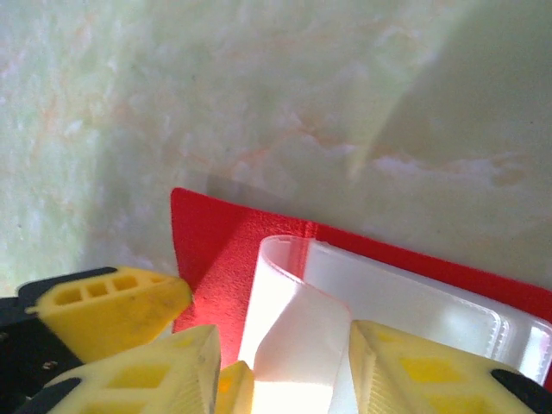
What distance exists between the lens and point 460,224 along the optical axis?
0.100 meters

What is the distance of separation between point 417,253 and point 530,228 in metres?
0.030

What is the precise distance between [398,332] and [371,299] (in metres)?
0.031

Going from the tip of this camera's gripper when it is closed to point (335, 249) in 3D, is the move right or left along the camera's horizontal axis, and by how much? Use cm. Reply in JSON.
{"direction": "right", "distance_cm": 1.9}

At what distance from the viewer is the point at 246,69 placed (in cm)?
14.6

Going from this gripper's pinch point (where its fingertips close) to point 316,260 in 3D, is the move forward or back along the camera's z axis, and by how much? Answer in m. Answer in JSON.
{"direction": "forward", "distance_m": 0.031}

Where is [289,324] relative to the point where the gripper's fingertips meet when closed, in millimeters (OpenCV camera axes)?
(2, 8, 33)

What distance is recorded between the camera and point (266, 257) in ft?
0.437

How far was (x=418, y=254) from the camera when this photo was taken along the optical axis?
0.347 feet

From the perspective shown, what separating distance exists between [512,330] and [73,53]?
0.971 ft

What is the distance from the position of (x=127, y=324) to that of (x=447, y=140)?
0.150 metres

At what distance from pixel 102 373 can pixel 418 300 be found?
0.086m

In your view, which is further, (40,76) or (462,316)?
(40,76)

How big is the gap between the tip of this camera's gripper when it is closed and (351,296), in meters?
0.033

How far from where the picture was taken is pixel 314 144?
0.128m

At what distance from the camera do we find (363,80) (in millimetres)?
115

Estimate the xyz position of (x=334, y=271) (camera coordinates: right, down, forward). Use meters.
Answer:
(0.020, 0.023, 0.120)

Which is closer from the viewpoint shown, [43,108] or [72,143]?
[72,143]

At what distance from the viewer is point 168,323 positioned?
0.546ft

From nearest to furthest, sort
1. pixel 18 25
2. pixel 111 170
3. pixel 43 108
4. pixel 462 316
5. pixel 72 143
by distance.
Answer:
pixel 462 316 → pixel 111 170 → pixel 72 143 → pixel 43 108 → pixel 18 25

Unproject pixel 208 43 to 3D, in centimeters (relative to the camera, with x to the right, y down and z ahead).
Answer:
(-3.3, -7.8, 15.9)

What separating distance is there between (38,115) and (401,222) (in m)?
0.309

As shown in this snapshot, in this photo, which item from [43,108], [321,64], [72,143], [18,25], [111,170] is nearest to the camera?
[321,64]

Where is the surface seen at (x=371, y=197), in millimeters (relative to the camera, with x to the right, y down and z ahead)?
(32, -4, 115)

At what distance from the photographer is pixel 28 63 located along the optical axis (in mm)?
288

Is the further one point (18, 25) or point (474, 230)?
point (18, 25)

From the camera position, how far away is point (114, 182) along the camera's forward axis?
213mm
